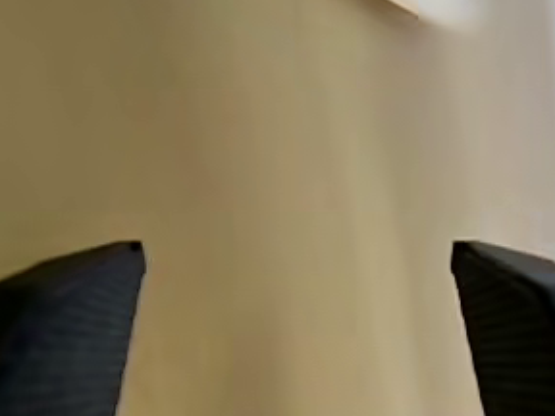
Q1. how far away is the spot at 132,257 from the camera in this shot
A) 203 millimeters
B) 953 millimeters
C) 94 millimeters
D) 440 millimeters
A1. C

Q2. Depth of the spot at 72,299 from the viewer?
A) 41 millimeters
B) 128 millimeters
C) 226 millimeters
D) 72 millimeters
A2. D

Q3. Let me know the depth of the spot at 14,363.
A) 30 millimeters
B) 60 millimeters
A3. B

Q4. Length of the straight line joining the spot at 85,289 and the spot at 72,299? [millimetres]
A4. 4 millimeters

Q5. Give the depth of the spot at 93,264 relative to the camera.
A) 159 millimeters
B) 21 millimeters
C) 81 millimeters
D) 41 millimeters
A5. C

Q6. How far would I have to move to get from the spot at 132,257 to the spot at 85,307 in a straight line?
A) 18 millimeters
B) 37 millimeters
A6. A

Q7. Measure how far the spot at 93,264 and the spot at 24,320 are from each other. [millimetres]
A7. 17 millimeters

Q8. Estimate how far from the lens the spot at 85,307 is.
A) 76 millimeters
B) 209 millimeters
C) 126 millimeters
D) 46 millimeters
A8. A

